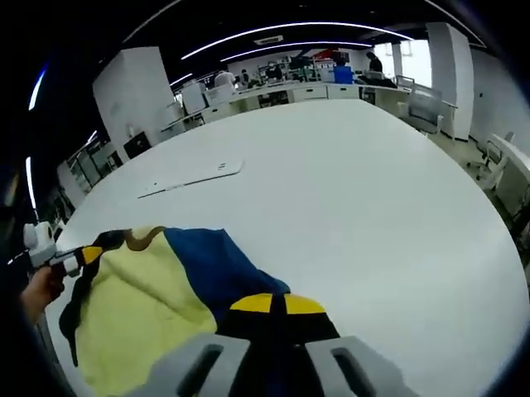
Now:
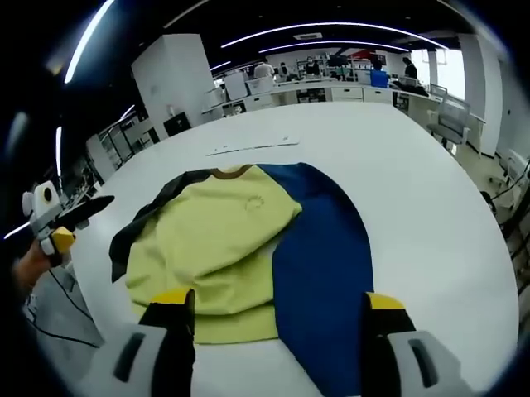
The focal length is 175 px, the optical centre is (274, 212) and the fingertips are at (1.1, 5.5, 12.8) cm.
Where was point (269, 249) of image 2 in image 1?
out of view
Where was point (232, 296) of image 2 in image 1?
out of view
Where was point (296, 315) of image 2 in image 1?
out of view
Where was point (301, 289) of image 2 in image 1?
out of view
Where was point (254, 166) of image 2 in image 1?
[161, 232]
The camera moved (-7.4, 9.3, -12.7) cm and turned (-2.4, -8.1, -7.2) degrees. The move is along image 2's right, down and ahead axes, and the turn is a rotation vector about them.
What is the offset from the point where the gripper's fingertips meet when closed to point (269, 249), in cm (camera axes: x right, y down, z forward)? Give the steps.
Same point in image 1: out of view, so can't triangulate
Depth ≈ 20.6 cm
Right of the camera = (x - centre x) * depth / focal length = (269 - 274) * 20.6 / 175 = -0.6 cm
Down from the camera = (y - centre y) * depth / focal length = (249 - 212) * 20.6 / 175 = 4.4 cm
Offset = (right, down, depth) - fingertips = (-0.6, 4.4, 20.6) - (1.1, 5.5, 12.8) = (-1.7, -1.1, 7.8) cm
Is that point where the fingertips would close? no
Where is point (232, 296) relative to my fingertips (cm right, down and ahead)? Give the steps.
Same point in image 1: out of view, so can't triangulate
Depth ≈ 16.4 cm
Right of the camera ≈ -4.4 cm
Down from the camera ≈ 8.8 cm
Offset = (right, down, depth) - fingertips = (-4.4, 8.8, 16.4) - (1.1, 5.5, 12.8) = (-5.5, 3.3, 3.6) cm
Is that point where the fingertips would close? no
